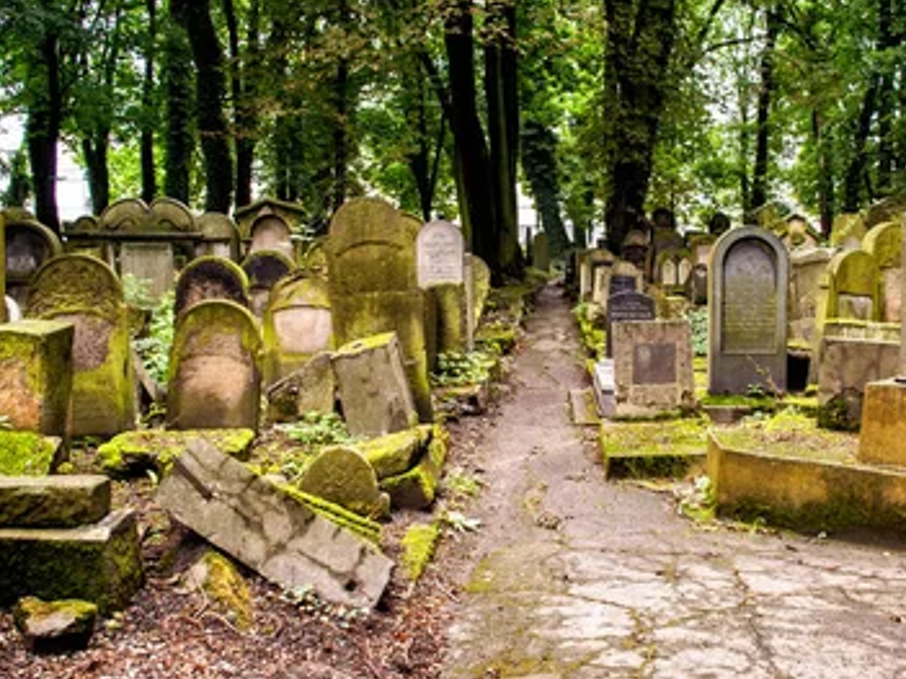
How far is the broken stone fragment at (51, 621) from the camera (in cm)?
367.6
